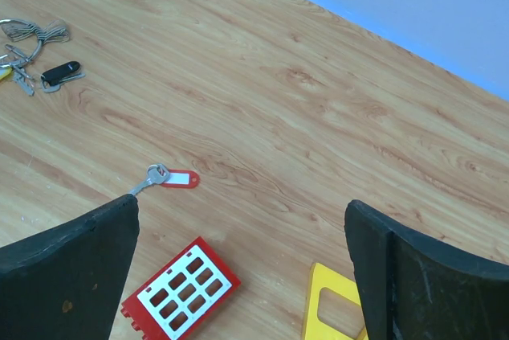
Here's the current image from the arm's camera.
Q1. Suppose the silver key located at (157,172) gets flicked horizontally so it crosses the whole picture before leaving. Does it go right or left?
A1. Right.

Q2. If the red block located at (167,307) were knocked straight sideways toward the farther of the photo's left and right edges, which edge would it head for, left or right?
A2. Right.

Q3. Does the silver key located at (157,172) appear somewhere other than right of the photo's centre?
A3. Yes.

